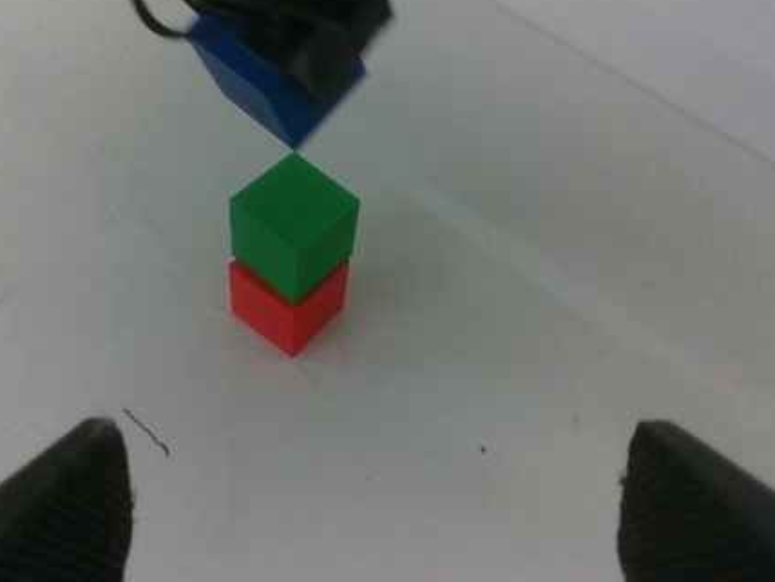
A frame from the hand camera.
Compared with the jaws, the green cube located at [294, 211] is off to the left.
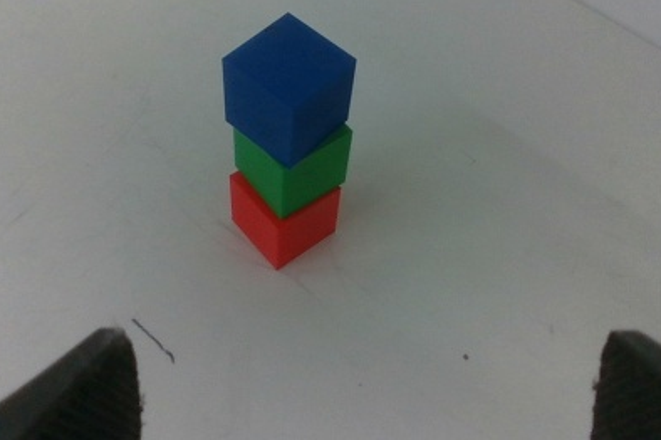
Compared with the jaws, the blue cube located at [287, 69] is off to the left.
